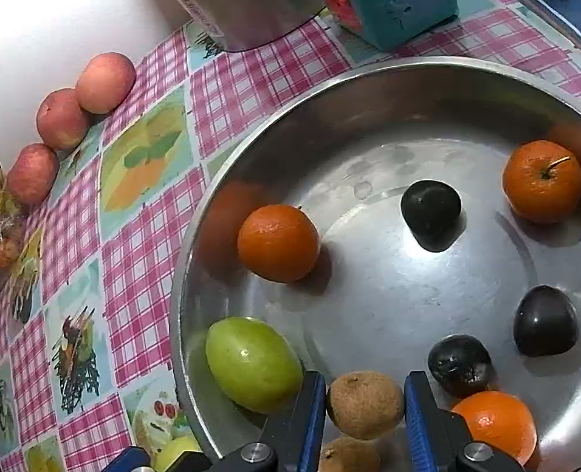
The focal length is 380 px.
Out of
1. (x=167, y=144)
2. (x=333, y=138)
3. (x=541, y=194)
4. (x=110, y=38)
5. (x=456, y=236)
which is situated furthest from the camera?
(x=110, y=38)

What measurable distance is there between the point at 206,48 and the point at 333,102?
22.2cm

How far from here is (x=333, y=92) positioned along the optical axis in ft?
0.621

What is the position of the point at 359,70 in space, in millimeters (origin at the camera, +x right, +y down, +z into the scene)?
(33, -89, 183)

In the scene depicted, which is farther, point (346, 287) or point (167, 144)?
point (167, 144)

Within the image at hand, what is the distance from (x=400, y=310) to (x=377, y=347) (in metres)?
0.020

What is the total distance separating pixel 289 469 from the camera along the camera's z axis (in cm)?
7.0

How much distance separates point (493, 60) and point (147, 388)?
0.304 meters

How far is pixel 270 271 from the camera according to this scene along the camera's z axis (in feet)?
0.574

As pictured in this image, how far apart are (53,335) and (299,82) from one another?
0.322m

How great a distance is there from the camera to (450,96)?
168 mm

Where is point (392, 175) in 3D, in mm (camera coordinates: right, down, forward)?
(53, -32, 189)

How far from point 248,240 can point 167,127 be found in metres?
0.189

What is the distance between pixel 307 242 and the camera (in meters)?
0.170

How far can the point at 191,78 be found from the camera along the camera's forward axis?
32.7 cm

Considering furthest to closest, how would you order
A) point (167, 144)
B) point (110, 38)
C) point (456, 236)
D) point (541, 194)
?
point (110, 38) > point (167, 144) > point (456, 236) > point (541, 194)

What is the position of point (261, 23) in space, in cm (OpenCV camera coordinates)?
(-3.1, -17.7, 27.4)

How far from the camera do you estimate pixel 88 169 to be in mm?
365

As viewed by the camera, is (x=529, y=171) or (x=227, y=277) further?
(x=227, y=277)

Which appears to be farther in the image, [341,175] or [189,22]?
[189,22]

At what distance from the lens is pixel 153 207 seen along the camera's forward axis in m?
0.278

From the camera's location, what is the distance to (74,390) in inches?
10.62

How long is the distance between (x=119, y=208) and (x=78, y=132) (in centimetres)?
18.9
